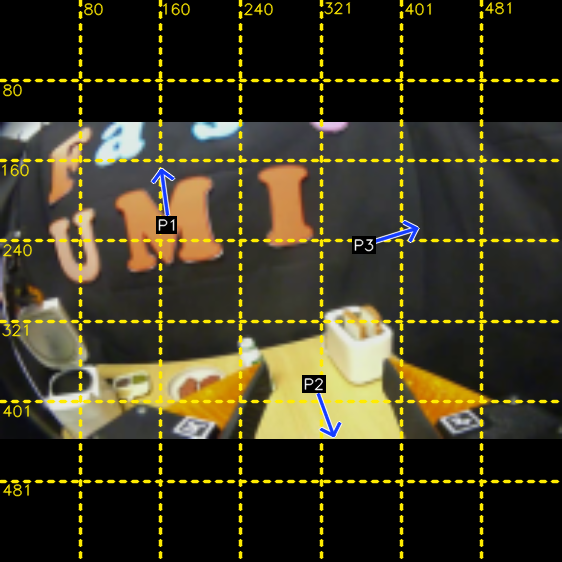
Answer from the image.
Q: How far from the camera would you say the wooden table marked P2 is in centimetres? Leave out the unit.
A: 40.3
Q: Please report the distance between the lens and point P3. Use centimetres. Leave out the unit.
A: 84.5
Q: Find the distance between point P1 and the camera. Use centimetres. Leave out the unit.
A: 67.2
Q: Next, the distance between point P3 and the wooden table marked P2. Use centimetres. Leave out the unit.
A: 88.0
